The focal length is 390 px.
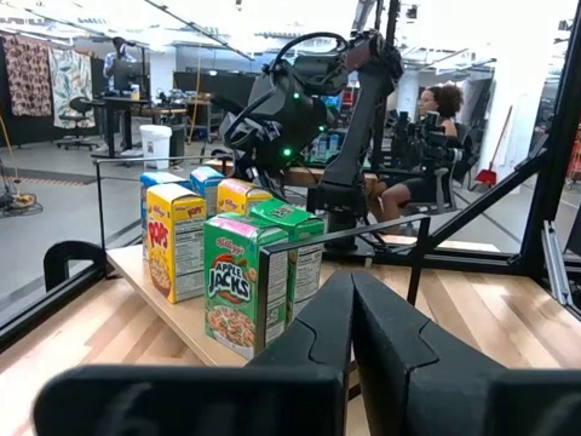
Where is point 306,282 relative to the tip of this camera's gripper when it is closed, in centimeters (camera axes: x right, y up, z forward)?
(-0.1, -4.6, 28.8)

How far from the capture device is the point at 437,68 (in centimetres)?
472.8

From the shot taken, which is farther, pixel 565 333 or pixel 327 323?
pixel 565 333

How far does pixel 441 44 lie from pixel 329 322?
17.537 feet

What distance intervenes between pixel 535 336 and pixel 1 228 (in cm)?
355.3

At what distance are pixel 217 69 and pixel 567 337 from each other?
504.1 centimetres

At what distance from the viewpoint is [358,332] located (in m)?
0.086

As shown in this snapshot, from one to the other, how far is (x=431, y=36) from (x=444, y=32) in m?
0.164

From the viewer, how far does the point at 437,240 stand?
2.356 ft

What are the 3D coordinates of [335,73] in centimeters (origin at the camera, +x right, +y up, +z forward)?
(6.4, 20.0, 53.9)

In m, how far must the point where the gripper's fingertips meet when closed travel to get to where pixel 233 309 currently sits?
0.280

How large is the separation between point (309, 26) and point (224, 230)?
492.5 cm

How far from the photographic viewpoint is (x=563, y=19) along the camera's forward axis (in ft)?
14.095

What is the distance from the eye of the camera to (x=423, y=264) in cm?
73.0

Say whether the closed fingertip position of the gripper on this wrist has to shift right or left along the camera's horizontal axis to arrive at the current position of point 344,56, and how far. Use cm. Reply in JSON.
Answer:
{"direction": "right", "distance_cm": 6.3}

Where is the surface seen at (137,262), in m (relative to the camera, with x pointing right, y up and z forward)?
(-0.212, -0.062, 0.561)

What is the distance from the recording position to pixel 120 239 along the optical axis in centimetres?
296.9

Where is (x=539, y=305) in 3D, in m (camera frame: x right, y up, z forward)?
(0.404, -0.142, 0.603)

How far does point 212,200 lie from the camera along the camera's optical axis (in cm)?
54.5

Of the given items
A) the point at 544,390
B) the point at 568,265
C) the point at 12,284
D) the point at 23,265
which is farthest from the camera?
the point at 23,265

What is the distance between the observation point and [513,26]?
444.5cm

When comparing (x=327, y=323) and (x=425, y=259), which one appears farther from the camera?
(x=425, y=259)

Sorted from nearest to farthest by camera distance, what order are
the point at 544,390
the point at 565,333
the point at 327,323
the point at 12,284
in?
the point at 544,390
the point at 327,323
the point at 565,333
the point at 12,284

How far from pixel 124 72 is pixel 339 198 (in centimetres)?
494.4

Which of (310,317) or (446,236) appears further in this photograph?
(446,236)

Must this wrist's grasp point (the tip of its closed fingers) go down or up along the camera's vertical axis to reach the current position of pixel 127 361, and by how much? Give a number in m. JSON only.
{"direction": "down", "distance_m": 0.134}

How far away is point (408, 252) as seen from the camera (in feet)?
2.425
